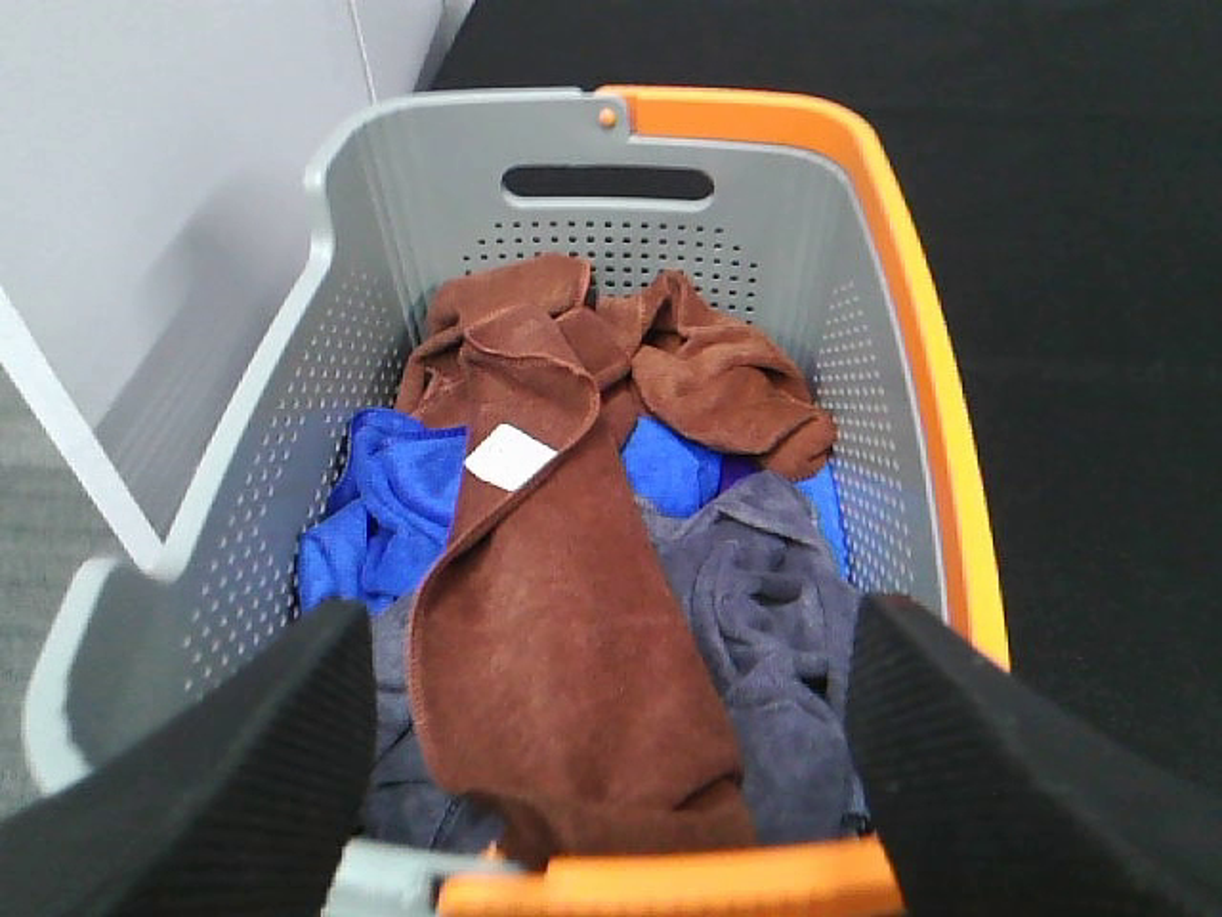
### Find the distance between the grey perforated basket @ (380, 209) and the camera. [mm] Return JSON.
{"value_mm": 491}

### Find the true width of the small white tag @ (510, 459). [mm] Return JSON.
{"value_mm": 28}

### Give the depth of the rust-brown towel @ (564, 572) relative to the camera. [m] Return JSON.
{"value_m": 0.372}

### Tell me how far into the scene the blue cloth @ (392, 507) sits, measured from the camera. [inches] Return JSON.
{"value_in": 17.1}

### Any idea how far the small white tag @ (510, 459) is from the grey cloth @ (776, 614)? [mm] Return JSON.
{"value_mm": 130}

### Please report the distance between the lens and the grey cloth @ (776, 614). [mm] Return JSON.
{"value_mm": 392}

